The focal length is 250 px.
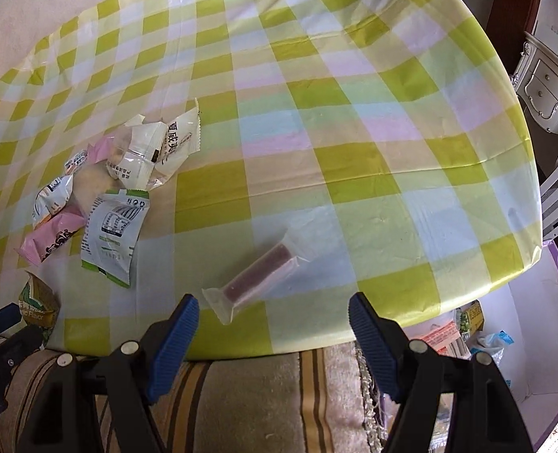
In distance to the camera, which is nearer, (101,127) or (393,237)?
(393,237)

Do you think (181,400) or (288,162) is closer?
(181,400)

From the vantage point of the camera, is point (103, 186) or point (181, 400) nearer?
point (181, 400)

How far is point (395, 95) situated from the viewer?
0.23 m

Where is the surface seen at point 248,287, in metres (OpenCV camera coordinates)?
(-0.017, 0.035, 0.137)

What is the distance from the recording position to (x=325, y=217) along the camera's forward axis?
16.6 centimetres

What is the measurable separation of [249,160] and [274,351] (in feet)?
0.46

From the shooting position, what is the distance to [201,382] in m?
0.11

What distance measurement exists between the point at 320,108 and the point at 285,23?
223 millimetres

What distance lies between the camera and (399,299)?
13.8 centimetres

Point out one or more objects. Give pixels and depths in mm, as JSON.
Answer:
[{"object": "wrapped bar", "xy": [260, 278], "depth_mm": 139}]

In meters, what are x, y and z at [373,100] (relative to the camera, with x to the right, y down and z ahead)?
(0.100, -0.134, 0.224)

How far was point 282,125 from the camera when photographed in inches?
8.29

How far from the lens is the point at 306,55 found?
0.873 feet

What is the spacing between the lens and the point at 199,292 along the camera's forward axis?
5.75 inches

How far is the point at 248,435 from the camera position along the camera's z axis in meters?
0.09

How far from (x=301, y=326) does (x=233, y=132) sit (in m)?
0.17

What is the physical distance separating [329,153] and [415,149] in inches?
3.28
